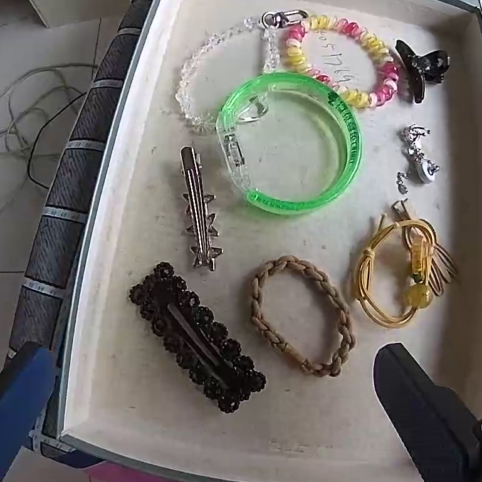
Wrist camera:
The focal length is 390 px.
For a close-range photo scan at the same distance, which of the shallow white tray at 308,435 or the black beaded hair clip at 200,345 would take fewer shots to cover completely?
The black beaded hair clip

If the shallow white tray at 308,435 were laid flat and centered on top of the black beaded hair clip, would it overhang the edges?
Yes

